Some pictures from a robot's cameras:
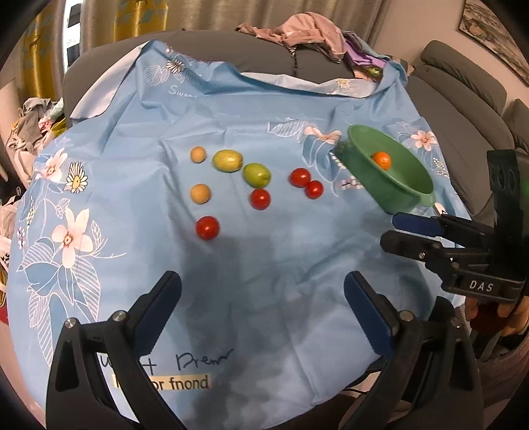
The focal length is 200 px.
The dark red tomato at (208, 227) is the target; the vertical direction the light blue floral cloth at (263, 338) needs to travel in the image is up.
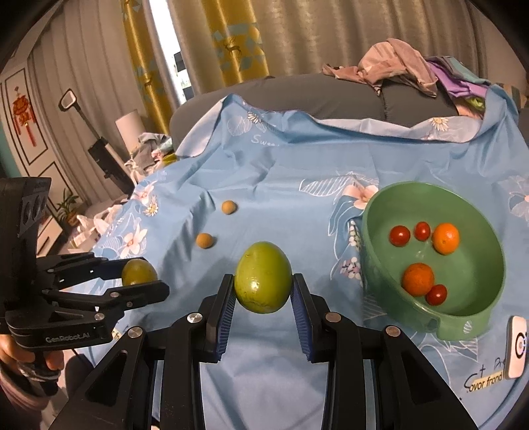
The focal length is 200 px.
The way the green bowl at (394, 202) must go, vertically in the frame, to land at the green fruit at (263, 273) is down.
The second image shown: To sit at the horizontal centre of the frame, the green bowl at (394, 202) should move left.
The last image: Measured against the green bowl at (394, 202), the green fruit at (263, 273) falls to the left in the image.
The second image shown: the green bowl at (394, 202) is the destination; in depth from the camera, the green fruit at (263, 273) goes farther
